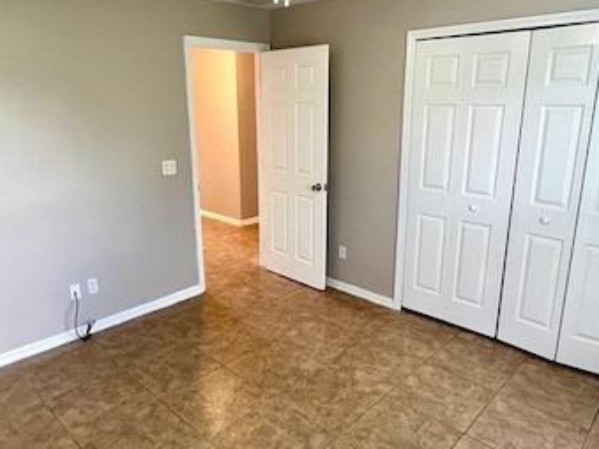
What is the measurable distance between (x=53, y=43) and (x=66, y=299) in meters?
1.65

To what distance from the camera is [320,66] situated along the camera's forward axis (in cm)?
347

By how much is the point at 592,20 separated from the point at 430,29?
36.8 inches

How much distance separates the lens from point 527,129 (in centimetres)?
270

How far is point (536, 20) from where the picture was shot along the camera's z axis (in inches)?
101

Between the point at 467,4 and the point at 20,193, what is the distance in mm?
2991

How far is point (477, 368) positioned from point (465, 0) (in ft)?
7.50

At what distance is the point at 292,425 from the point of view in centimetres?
231

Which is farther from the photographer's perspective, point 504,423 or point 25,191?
point 25,191

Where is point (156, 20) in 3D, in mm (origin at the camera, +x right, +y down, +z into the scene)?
(-1010, -1436, 3150)

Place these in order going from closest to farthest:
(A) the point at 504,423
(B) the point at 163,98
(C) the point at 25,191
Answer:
(A) the point at 504,423
(C) the point at 25,191
(B) the point at 163,98

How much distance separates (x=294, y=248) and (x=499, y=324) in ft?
5.89

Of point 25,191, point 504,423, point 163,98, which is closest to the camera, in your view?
point 504,423

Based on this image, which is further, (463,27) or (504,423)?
(463,27)

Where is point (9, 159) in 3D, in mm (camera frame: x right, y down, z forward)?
(-1723, -383, 2652)

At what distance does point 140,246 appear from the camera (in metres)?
3.41

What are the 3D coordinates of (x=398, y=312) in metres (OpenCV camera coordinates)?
(0.77, 0.69, 3.54)

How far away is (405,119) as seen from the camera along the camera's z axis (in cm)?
321

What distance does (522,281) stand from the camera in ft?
9.51

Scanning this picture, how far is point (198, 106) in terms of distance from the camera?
19.6 ft

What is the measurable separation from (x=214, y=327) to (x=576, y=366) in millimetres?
2379

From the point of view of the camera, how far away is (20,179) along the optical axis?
2719 millimetres

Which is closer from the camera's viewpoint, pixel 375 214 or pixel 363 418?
pixel 363 418
